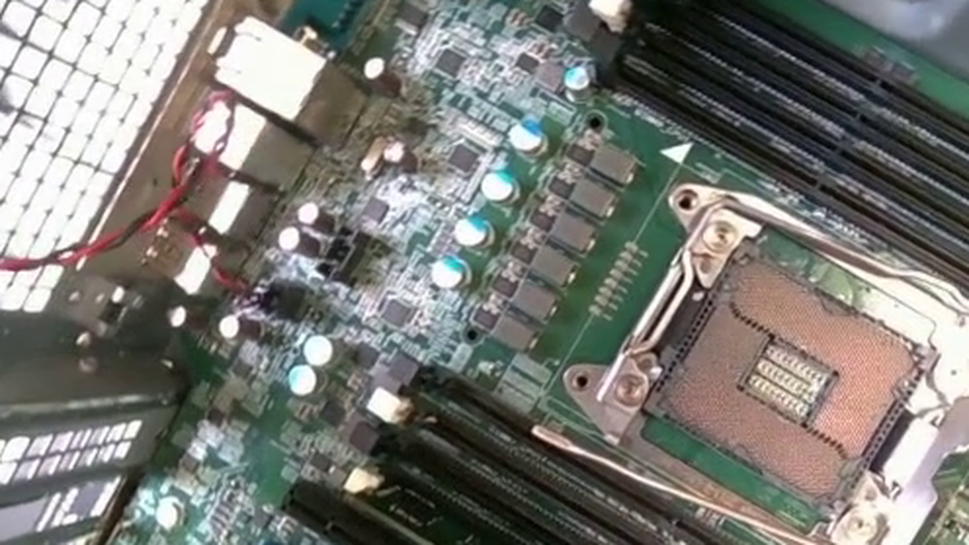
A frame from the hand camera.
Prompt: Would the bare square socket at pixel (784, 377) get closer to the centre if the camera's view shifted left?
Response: no

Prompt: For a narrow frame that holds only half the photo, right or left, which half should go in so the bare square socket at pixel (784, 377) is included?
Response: right

